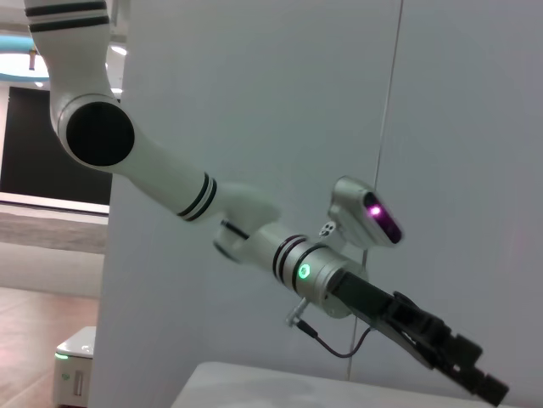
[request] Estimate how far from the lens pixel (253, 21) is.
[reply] 26.1 in.
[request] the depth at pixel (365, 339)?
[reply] 27.7 in.
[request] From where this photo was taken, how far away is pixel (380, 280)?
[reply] 27.4 in.
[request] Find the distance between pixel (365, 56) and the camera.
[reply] 26.1 in.
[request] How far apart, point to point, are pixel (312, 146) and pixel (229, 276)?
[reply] 8.2 in.
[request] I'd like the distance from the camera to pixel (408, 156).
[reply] 26.6 in.
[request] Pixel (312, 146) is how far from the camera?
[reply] 26.6 in.
